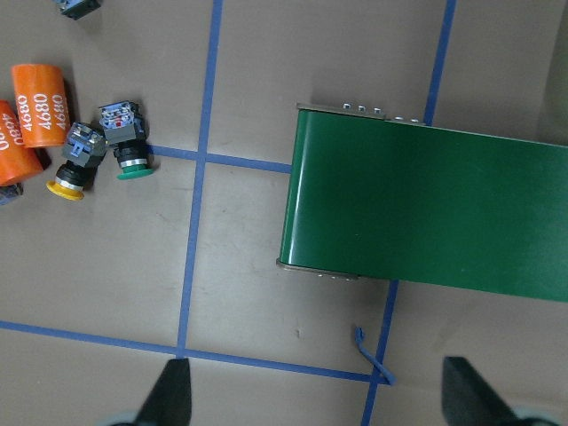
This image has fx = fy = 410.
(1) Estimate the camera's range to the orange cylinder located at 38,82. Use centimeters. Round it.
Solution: 41cm
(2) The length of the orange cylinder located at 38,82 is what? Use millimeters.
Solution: 80mm
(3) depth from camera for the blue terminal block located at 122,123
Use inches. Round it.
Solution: 17in
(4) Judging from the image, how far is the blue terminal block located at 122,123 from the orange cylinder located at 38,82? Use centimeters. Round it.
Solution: 9cm
